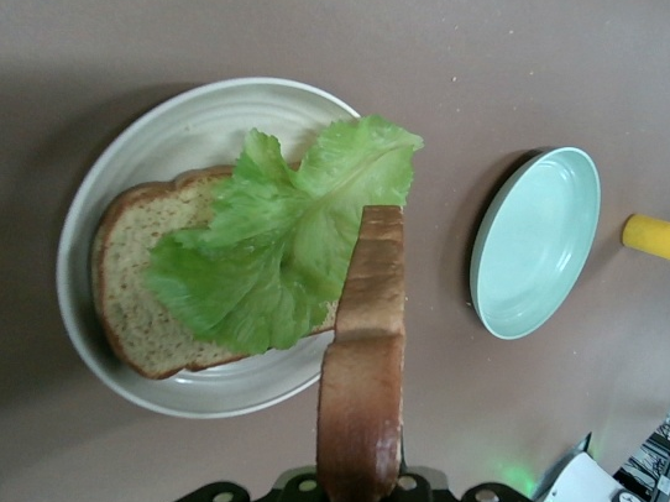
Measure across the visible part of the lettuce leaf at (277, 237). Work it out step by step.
Actual size ≈ 15.8 cm
Edges: (195, 335), (379, 116)
Size in the image = √((379 - 195)² + (335 - 116)²) = 286 px
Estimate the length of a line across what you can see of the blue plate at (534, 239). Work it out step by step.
Actual size ≈ 20.0 cm
Edges: (490, 329), (579, 150)
Size in the image = √((579 - 490)² + (329 - 150)²) = 200 px
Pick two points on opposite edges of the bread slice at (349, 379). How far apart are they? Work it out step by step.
Actual size ≈ 1.9 cm
Edges: (320, 379), (400, 381)
Size in the image = √((400 - 320)² + (381 - 379)²) = 80 px
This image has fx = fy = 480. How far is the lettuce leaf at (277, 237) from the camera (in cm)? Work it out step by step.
Depth = focal length · actual size / size in the image = 480 · 15.8 / 286 = 26.5 cm
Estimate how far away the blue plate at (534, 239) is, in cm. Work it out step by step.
Depth = focal length · actual size / size in the image = 480 · 20.0 / 200 = 48.0 cm
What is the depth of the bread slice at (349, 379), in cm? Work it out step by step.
Depth = focal length · actual size / size in the image = 480 · 1.9 / 80 = 11.4 cm
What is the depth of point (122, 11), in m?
0.210
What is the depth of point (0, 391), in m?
0.229
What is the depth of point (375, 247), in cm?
16.8
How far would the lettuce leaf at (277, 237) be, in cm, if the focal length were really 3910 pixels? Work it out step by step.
Depth = focal length · actual size / size in the image = 3910 · 15.8 / 286 = 216.0 cm
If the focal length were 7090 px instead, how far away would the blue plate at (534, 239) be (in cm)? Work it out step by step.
Depth = focal length · actual size / size in the image = 7090 · 20.0 / 200 = 709.0 cm
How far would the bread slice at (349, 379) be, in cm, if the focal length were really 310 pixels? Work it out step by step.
Depth = focal length · actual size / size in the image = 310 · 1.9 / 80 = 7.4 cm
